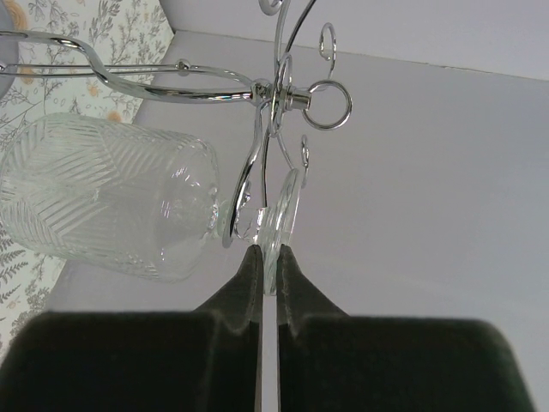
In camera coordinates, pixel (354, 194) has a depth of 53.5 centimetres.
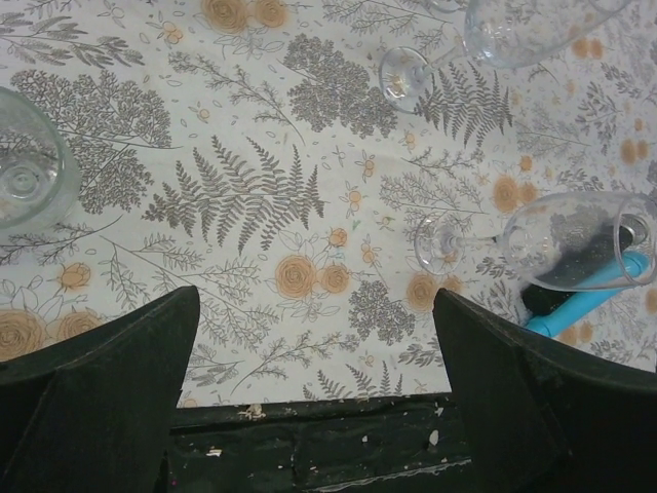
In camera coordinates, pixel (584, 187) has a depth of 55.7 centimetres.
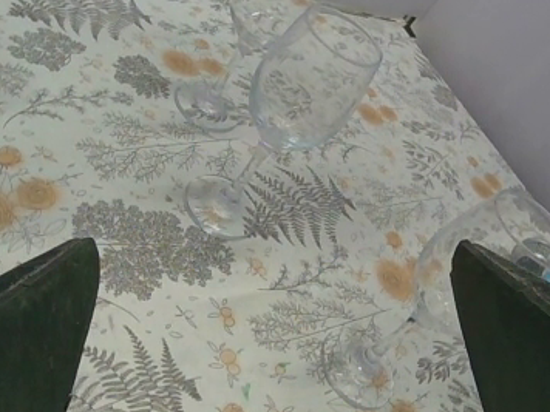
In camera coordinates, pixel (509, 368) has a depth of 11.6 centimetres.
